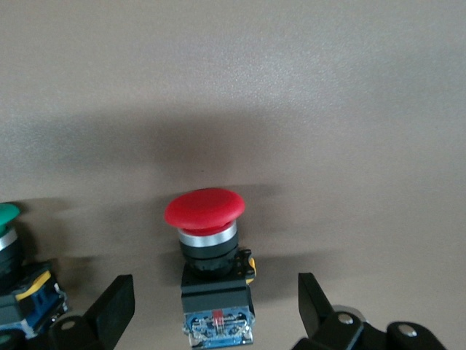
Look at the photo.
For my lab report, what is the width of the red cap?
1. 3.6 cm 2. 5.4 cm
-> 1
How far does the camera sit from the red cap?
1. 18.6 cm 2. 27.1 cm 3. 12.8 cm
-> 3
